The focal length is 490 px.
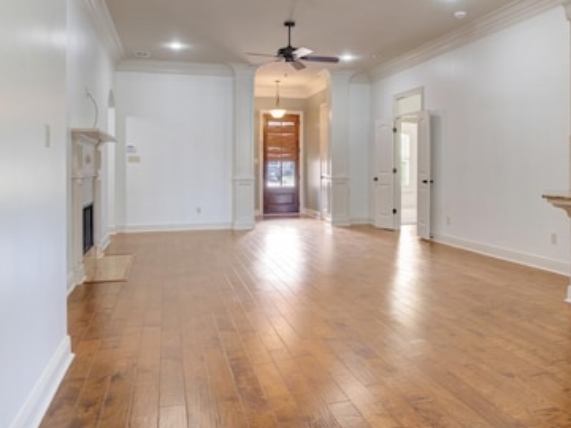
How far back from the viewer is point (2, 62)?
1757mm

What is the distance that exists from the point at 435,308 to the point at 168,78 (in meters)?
6.49

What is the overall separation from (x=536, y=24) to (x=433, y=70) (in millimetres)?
2205

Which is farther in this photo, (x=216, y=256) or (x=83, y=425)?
(x=216, y=256)

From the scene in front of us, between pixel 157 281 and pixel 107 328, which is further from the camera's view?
pixel 157 281

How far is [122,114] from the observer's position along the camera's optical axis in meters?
8.38

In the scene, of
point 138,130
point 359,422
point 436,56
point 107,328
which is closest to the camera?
point 359,422

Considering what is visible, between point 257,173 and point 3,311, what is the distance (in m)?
10.1

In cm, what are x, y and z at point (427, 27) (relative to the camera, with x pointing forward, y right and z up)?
(622, 189, 248)

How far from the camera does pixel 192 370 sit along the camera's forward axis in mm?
2769

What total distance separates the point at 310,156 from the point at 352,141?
256 centimetres

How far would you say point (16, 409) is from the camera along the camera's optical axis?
77.8 inches

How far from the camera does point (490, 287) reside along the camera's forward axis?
449 cm

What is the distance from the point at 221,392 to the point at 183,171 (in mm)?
6598

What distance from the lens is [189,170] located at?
8735mm

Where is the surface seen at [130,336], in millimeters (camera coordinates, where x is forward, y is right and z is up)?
(3306, -1009, -798)

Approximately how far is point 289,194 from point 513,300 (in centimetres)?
846

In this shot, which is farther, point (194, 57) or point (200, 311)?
point (194, 57)

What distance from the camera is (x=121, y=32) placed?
6621 mm

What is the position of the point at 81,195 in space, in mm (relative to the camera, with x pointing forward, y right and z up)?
(5034, -2061, 197)

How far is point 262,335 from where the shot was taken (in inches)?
130

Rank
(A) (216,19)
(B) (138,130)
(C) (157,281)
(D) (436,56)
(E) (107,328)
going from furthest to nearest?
1. (B) (138,130)
2. (D) (436,56)
3. (A) (216,19)
4. (C) (157,281)
5. (E) (107,328)

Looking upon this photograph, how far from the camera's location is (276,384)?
257 cm
